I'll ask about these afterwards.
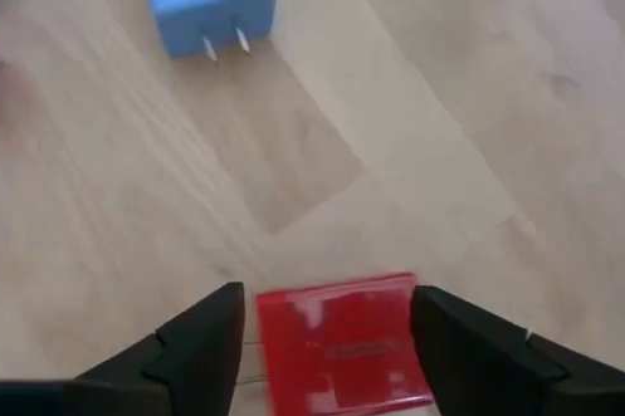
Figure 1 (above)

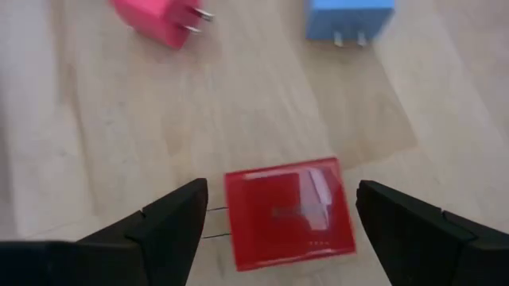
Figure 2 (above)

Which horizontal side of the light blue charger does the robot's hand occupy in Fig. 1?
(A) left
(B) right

B

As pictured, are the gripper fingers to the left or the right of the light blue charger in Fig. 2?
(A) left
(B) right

A

